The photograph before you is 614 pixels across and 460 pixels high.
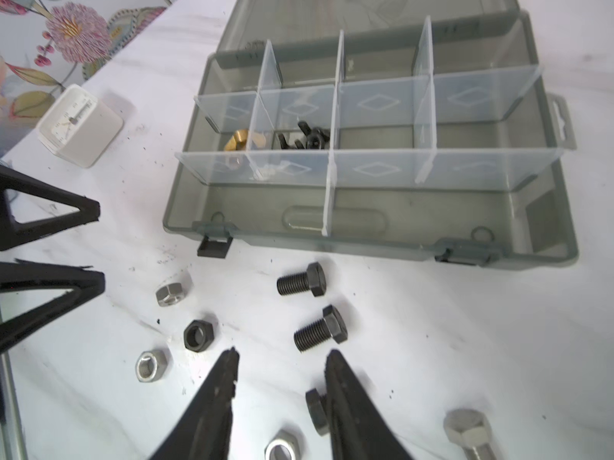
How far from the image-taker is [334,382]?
0.276 feet

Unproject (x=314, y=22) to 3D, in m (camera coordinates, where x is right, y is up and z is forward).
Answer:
(0.008, 0.250, 0.322)

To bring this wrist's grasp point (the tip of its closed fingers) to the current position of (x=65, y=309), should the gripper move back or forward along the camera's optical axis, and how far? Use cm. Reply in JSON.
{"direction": "forward", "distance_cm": 4.5}

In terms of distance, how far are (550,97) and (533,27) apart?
0.431 ft

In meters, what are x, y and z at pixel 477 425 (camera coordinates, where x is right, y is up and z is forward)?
(0.103, -0.111, 0.177)

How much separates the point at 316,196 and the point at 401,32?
16.1 cm

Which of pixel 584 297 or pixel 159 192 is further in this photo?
pixel 159 192

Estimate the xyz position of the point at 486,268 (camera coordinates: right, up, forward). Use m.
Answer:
(0.134, -0.026, 0.215)

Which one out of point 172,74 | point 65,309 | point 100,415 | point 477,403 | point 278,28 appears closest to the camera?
point 65,309

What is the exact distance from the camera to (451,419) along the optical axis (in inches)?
7.52

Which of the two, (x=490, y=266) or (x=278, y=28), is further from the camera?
(x=278, y=28)

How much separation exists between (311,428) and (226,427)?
0.155 meters

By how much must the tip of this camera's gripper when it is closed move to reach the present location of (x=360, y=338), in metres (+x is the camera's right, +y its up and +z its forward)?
(0.054, -0.036, 0.123)

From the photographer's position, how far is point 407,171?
0.216 metres

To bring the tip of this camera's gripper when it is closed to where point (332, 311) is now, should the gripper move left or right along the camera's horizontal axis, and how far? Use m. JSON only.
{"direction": "right", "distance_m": 0.030}

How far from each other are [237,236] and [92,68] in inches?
19.05

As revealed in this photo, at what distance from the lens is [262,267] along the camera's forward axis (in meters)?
0.247

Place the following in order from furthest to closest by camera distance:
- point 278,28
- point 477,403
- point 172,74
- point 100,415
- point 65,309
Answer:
point 172,74
point 278,28
point 100,415
point 477,403
point 65,309

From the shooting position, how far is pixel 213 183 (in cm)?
27.8

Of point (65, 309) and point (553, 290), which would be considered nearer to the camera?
point (65, 309)

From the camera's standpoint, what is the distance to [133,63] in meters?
0.371

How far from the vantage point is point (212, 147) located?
28.7 cm

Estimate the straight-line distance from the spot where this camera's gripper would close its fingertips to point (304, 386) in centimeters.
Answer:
14.0

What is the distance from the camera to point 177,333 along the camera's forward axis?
242 millimetres

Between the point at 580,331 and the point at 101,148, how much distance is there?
0.513 meters

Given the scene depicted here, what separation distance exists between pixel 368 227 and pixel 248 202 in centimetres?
12.2

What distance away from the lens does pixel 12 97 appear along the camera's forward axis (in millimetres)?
368
